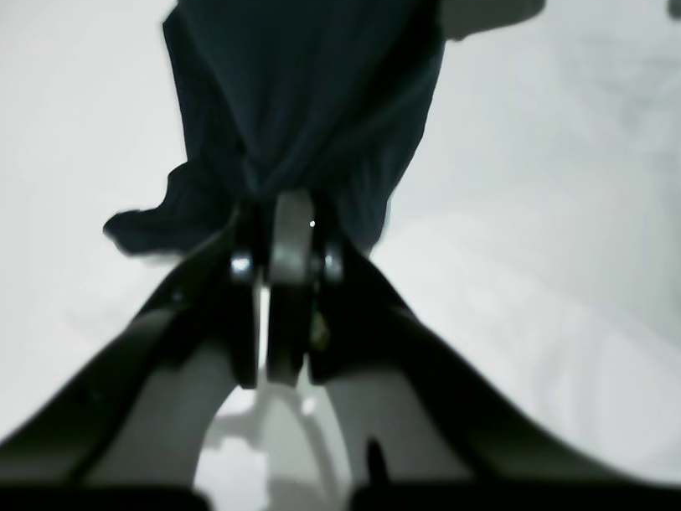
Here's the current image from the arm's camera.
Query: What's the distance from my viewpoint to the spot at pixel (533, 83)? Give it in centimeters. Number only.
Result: 36.5
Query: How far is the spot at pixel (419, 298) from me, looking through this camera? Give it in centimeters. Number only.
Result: 34.3
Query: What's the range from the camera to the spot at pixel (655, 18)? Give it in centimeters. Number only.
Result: 37.5
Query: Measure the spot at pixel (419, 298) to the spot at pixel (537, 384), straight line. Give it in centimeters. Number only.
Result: 9.8
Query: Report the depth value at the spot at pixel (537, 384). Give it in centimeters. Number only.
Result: 33.8
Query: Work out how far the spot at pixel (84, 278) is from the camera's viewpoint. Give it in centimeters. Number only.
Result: 33.8
